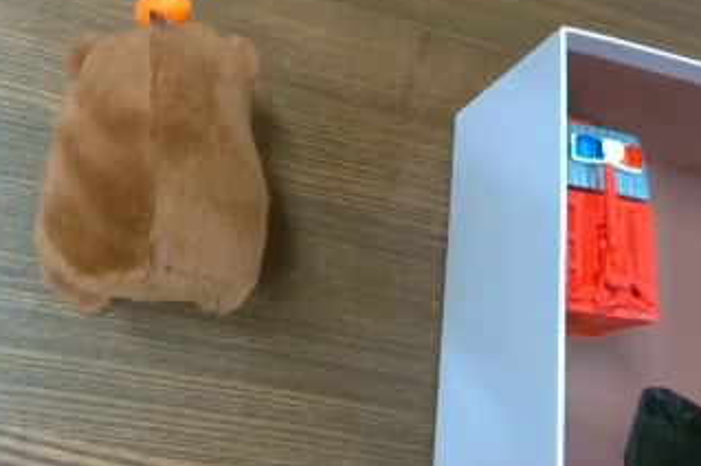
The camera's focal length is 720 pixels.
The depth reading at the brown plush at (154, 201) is 219 millimeters.
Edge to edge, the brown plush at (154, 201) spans 69 millimeters.
